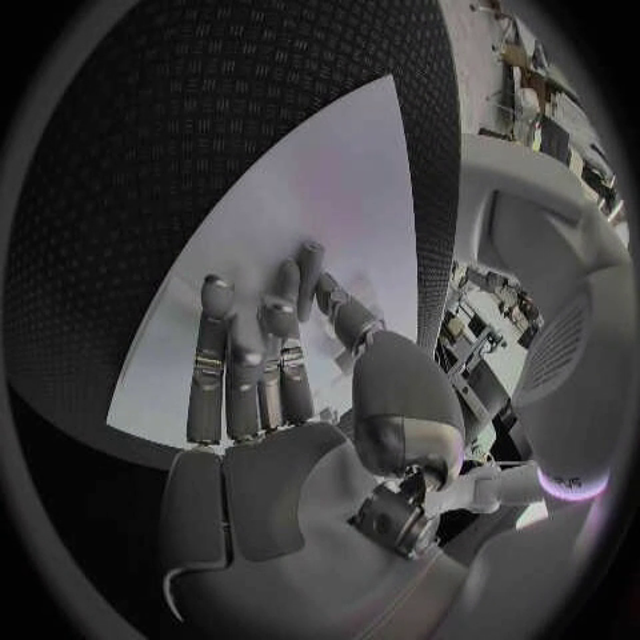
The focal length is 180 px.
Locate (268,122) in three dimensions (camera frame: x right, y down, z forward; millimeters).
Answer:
(-25, -84, 72)

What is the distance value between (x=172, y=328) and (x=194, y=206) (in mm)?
72

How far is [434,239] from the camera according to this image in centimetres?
17.9

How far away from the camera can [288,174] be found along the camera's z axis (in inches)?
3.50

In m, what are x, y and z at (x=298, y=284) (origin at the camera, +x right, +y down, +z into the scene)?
(-0.012, -0.019, 0.126)

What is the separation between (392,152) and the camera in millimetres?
102

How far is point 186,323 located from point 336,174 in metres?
0.131

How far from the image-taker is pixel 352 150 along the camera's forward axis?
9.3 cm

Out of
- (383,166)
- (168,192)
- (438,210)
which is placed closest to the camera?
(168,192)

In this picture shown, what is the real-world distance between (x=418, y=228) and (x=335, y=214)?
0.329 feet

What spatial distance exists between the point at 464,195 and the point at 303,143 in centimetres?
29.9

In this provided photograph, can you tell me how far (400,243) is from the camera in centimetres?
15.6

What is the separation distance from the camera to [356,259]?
144mm

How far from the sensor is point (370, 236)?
5.38 inches

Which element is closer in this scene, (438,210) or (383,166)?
(383,166)

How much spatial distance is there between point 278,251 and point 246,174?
0.147 ft

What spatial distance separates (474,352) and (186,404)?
1.501m

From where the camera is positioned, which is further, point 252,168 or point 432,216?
point 432,216

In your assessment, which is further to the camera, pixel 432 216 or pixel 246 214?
pixel 432 216

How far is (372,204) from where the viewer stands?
12.1 centimetres

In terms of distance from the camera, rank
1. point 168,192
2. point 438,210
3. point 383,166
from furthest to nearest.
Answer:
point 438,210
point 383,166
point 168,192

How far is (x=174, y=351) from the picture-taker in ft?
0.378

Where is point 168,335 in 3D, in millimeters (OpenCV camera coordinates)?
(-109, 10, 107)
